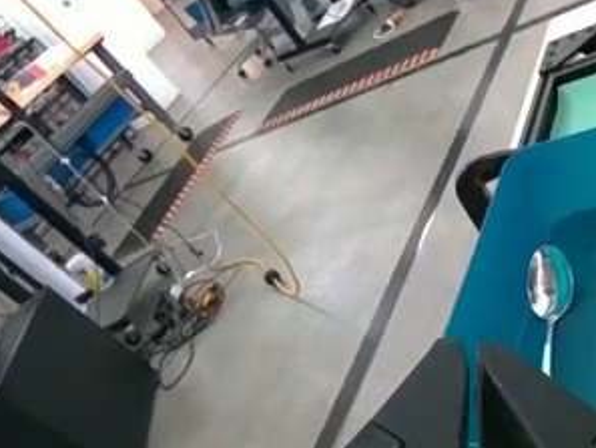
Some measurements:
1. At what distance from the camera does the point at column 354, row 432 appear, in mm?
~1749 millimeters
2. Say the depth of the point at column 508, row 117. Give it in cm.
~241.9 centimeters
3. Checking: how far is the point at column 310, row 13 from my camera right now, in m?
~4.861 meters
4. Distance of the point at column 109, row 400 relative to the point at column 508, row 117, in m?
~1.785 meters
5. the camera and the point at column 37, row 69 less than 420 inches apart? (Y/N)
Y
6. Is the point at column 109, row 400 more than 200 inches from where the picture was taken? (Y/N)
N
